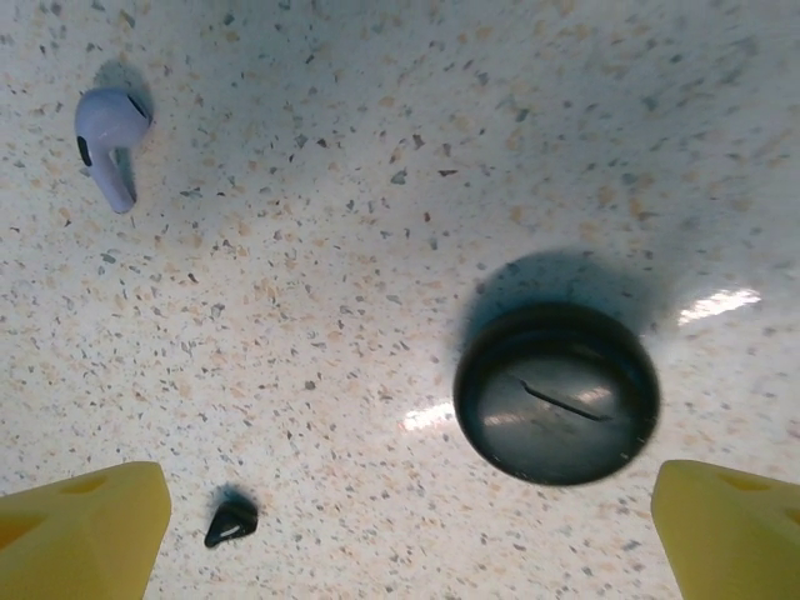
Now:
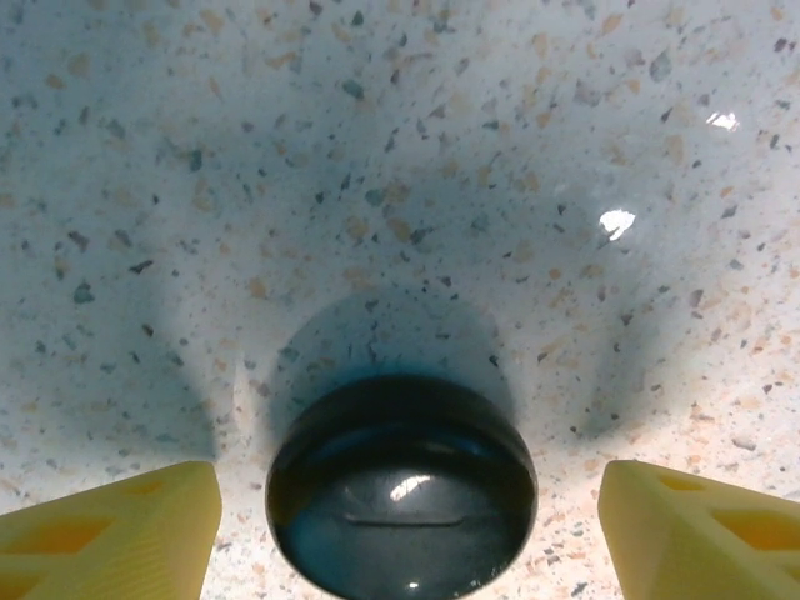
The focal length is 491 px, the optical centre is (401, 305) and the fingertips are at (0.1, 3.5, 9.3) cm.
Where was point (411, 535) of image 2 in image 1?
[566, 414]
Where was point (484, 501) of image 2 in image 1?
[624, 410]
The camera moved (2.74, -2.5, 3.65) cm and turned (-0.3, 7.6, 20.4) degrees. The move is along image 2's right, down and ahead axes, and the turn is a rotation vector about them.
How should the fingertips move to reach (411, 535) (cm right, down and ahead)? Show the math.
In image 1: (566, 414)
Lens distortion: small
Corrected for the turn = (566, 414) rotated by (0.3, -7.6, -20.4) degrees = (523, 357)
Shift in y = 357 − 535 = -178 px
Pixels from centre = 357 − 305 = 52 px
Depth = (focal length × move down − pixels from centre × move ahead) / shift = (491 × (-2.5) − 52 × 3.65) / (-178) = (-1227.5 − 189.8) / (-178) = -1417.3 / (-178) = 8.0 cm
Right of the camera = (x − centre x) × depth / focal length = (411 − 401) × 8.0 / 491 = 0.2 cm
Down from the camera = (y − centre y) × depth / focal length = (535 − 305) × 8.0 / 491 = 3.7 cm
From the fingertips = (right, down, depth) − fingertips = (0.2, 3.7, 8.0) − (0.1, 3.5, 9.3) = (0.1, 0.2, -1.3) cm
If I closed now, would that point be between the fingertips? yes
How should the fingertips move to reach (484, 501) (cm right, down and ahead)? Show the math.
In image 1: (624, 410)
Lens distortion: small
Corrected for the turn = (624, 410) rotated by (0.3, -7.6, -20.4) degrees = (571, 333)
Shift in y = 333 − 501 = -168 px
Pixels from centre = 333 − 305 = 28 px
Depth = (focal length × move down − pixels from centre × move ahead) / shift = (491 × (-2.5) − 28 × 3.65) / (-168) = (-1227.5 − 102.2) / (-168) = -1329.7 / (-168) = 7.9 cm
Right of the camera = (x − centre x) × depth / focal length = (484 − 401) × 7.9 / 491 = 1.3 cm
Down from the camera = (y − centre y) × depth / focal length = (501 − 305) × 7.9 / 491 = 3.2 cm
From the fingertips = (right, down, depth) − fingertips = (1.3, 3.2, 7.9) − (0.1, 3.5, 9.3) = (1.2, -0.3, -1.4) cm
If I closed now, would that point be between the fingertips? yes
